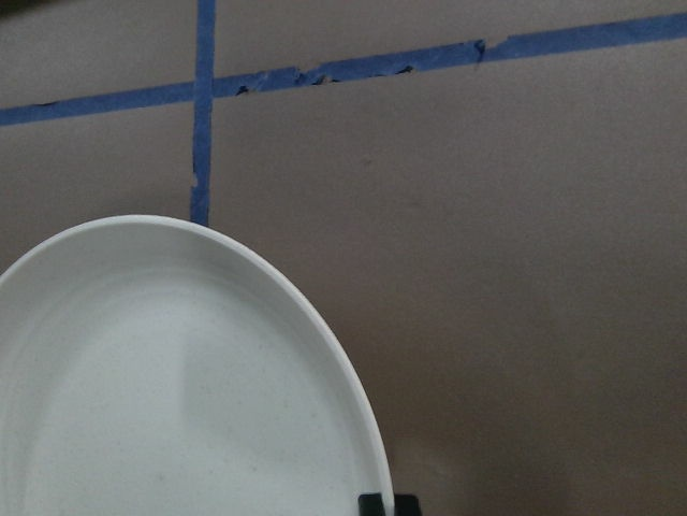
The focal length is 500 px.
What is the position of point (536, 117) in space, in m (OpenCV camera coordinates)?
(0.074, -0.053, 0.191)

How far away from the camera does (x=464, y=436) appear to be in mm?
186

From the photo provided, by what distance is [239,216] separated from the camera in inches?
8.80

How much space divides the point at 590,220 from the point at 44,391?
240mm

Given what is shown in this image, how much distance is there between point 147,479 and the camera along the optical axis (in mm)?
206

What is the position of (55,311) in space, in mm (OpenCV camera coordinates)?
(-124, 24, 213)

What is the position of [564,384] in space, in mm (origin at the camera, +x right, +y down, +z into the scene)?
(79, 46, 179)

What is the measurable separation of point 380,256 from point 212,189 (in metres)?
0.086

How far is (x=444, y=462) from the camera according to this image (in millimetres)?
187

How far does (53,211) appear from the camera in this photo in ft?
0.837

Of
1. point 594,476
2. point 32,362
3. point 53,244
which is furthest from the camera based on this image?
point 32,362

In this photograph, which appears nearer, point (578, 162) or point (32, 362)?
point (578, 162)

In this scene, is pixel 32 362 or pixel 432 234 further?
pixel 32 362

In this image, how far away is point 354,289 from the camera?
204mm

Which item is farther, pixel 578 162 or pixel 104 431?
pixel 104 431

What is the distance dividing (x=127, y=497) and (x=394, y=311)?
0.137 m

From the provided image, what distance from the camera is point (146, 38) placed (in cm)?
24.9

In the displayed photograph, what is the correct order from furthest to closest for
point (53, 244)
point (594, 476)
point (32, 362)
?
point (32, 362) → point (53, 244) → point (594, 476)

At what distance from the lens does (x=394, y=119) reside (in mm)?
207

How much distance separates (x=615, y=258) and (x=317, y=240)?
114 millimetres

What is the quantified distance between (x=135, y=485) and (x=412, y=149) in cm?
18.1

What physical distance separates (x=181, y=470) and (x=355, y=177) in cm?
13.9

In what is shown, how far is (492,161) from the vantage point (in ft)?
0.636
